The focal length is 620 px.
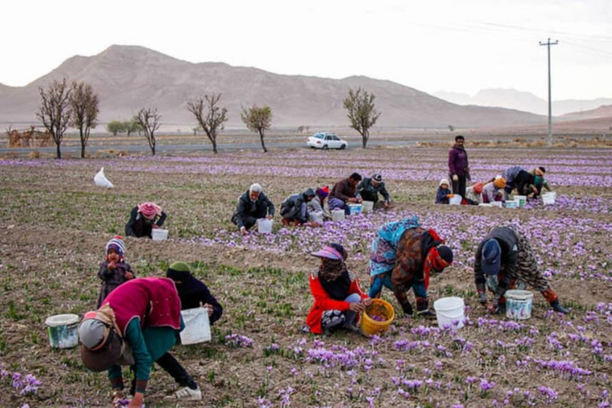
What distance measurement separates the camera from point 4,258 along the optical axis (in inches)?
458

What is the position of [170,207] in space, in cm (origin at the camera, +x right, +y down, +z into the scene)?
(-396, 11, 1819)

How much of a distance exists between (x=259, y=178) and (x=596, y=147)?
33.3 metres

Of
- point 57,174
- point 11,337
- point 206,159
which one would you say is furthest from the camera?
point 206,159

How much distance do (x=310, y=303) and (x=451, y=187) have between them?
1073cm

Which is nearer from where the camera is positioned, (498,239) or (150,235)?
(498,239)

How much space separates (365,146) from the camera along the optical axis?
5572 centimetres

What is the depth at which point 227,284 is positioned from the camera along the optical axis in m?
10.1

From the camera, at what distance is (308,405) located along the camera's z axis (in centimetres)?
602

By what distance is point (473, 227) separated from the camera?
1441cm

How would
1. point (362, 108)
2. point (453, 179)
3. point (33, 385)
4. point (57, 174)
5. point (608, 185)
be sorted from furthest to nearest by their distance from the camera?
point (362, 108) → point (57, 174) → point (608, 185) → point (453, 179) → point (33, 385)

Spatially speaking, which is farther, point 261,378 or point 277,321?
point 277,321

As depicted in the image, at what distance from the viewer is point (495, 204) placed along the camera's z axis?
1727 cm

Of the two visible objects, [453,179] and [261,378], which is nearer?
[261,378]

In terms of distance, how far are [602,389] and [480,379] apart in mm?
1201

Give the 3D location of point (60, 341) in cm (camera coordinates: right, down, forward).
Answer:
(-290, 162, 737)

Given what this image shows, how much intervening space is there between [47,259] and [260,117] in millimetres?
44129

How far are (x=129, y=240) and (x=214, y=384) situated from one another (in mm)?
6556

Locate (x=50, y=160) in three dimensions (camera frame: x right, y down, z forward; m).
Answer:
(-15.89, -2.71, 38.75)

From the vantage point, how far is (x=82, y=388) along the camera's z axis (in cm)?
641

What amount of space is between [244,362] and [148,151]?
45729 mm

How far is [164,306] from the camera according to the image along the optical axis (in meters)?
5.71

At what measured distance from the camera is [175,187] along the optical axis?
23.3 m
